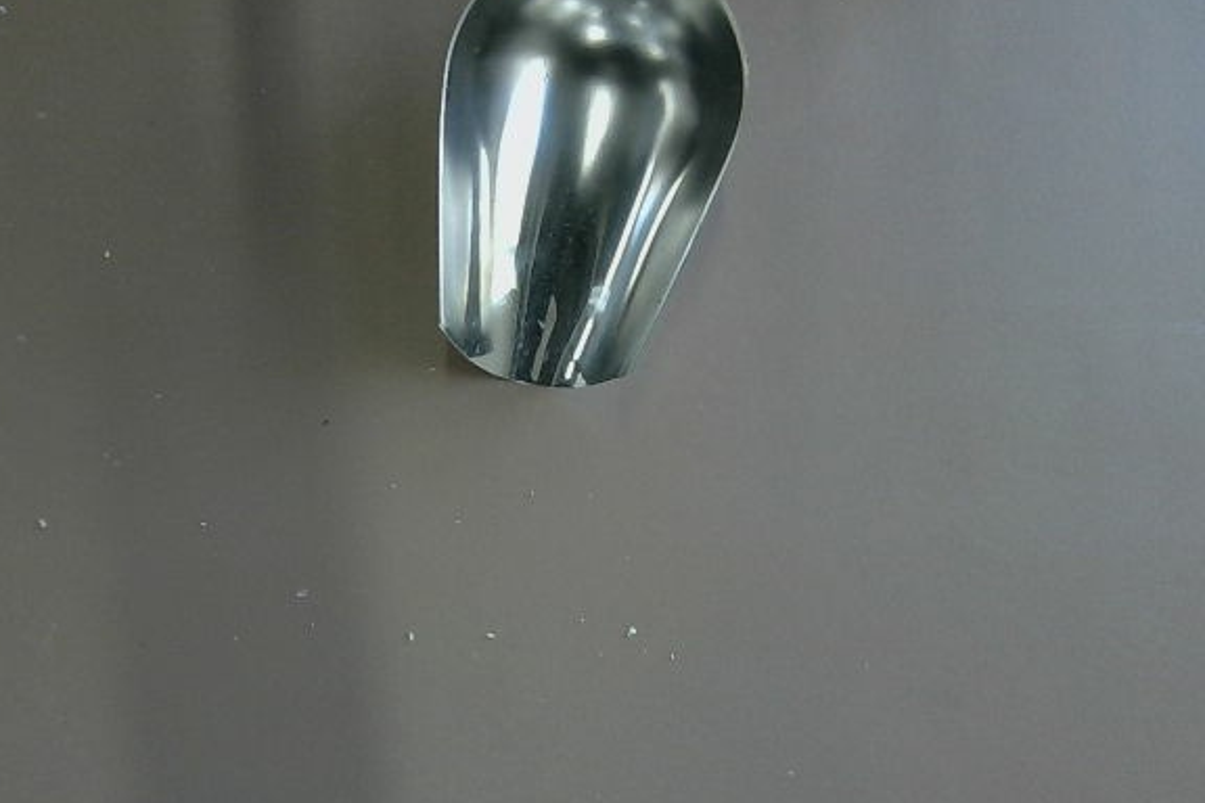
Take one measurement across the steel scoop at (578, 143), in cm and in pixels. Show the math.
Physical size ≈ 9.5 cm
Opposite edges: (439, 139), (732, 149)
Size in the image = sqrt((732 - 439)^2 + (149 - 139)^2) = 293 px
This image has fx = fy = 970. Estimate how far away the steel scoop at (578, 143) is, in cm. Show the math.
Distance = focal length * physical size / size in the image = 970 * 9.5 / 293 = 31.5 cm
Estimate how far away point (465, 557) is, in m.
0.35
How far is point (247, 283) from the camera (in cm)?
34.6
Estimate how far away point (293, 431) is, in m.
0.35
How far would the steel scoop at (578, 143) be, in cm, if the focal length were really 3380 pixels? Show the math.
Distance = focal length * physical size / size in the image = 3380 * 9.5 / 293 = 109.6 cm
